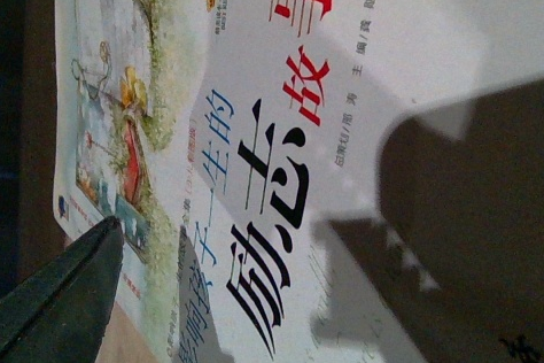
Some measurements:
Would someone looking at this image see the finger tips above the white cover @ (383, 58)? no
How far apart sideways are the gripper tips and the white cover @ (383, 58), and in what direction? 11 millimetres to the right
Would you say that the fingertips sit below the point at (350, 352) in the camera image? no
